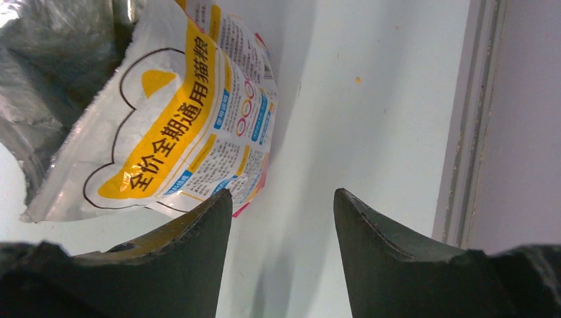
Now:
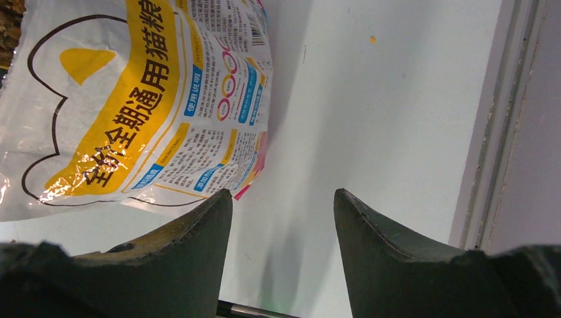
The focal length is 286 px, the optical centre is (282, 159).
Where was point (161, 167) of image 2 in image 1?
[190, 173]
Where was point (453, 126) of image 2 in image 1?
[428, 155]
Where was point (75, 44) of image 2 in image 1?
[153, 66]
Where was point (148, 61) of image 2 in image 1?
[195, 83]
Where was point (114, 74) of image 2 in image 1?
[172, 91]
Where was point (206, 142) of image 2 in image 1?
[226, 153]
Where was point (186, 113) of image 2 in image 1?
[215, 126]
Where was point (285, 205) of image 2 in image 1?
[280, 223]
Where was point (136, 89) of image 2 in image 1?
[184, 104]
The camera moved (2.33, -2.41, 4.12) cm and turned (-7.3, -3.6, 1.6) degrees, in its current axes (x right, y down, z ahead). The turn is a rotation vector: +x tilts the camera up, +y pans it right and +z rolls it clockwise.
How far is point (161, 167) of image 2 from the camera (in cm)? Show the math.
In image 1: (190, 173)
Lens distortion: small
Without the rotation = (190, 173) rotated by (7.3, 3.6, -1.6) degrees = (209, 139)
Disparity in x = 209 - 161 = 48 px
Pixels from centre = 209 - 282 = -73 px
Depth = (focal length × move right - pixels from centre × move ahead) / disparity = (286 × 2.33 - (-73) × 4.12) / 48 = (666.38 - (-300.76)) / 48 = 967.14 / 48 = 20.1 cm
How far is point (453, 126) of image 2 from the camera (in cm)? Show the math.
In image 1: (428, 155)
Lens distortion: small
Without the rotation = (428, 155) rotated by (7.3, 3.6, -1.6) degrees = (453, 113)
Disparity in y = 113 - 126 = -13 px
Pixels from centre = 113 - 159 = -46 px
Depth = (focal length × move down - pixels from centre × move ahead) / disparity = (286 × (-2.41) - (-46) × 4.12) / (-13) = (-689.26 - (-189.52)) / (-13) = -499.74 / (-13) = 38.4 cm
